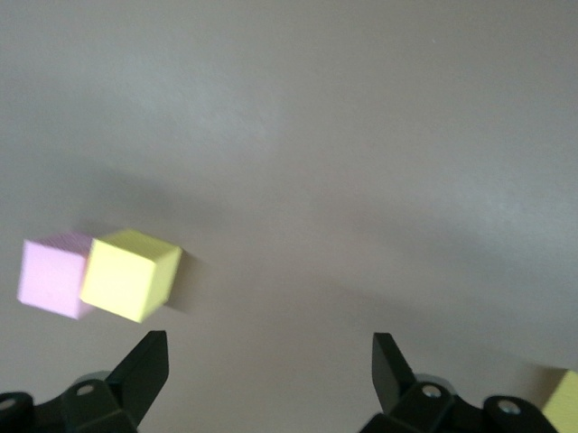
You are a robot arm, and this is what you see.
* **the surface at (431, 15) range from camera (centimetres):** 31.9
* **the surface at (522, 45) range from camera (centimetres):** 31.7
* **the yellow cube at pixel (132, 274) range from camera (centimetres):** 31.8
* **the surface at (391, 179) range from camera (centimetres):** 34.5
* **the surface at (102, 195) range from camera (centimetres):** 37.0
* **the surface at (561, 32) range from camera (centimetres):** 31.3
